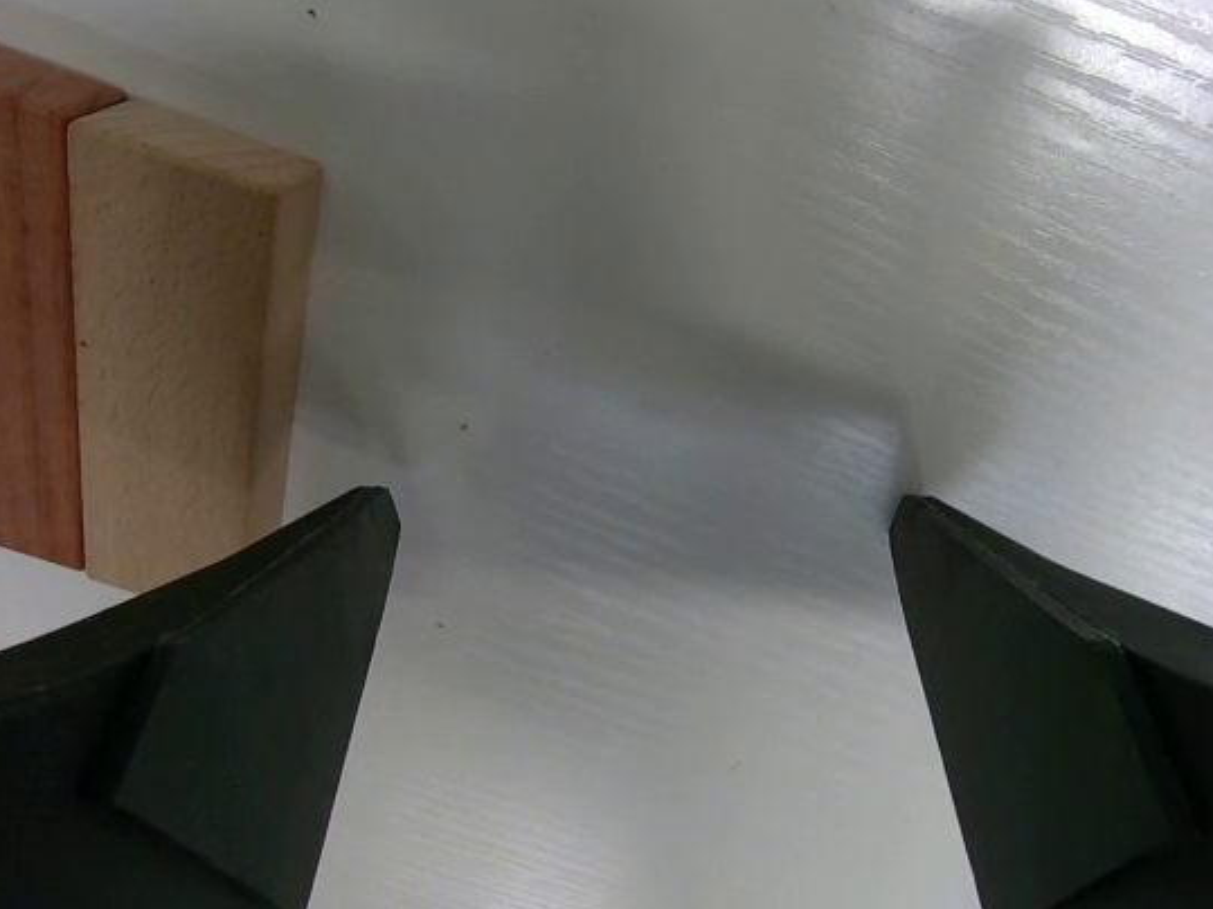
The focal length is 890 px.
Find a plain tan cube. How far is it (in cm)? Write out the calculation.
Location: (194, 217)
Endpoints: (77, 346), (300, 346)
Apparent size = 300 - 77 = 223 px
Actual size: about 3.3 cm
Depth = focal length * actual size / apparent size = 890 * 3.3 / 223 = 13.2 cm
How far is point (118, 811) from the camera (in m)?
0.072
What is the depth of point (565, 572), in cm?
16.6
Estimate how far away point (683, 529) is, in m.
0.157
